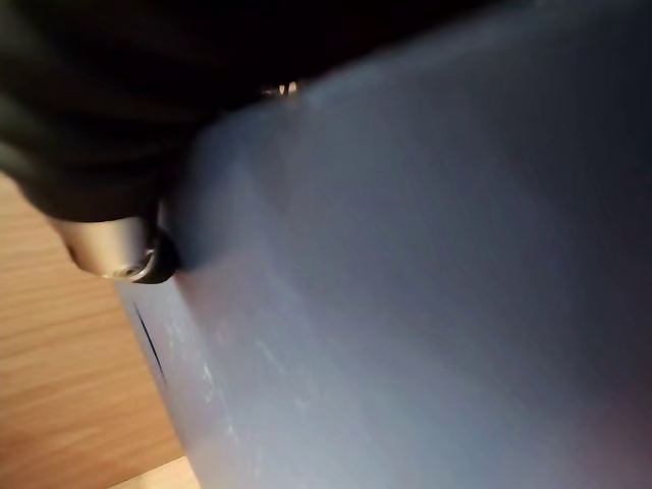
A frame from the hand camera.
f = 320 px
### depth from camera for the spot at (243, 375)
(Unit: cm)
about 9.1 cm

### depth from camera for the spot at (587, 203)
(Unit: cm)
about 2.8 cm

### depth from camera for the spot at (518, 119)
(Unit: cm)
about 2.9 cm

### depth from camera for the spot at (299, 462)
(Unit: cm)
about 8.3 cm

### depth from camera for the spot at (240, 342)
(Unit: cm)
about 8.6 cm

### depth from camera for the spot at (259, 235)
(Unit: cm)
about 6.3 cm

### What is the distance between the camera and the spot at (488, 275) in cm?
about 3.5 cm

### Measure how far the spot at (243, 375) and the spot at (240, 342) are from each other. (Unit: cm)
about 1.1 cm

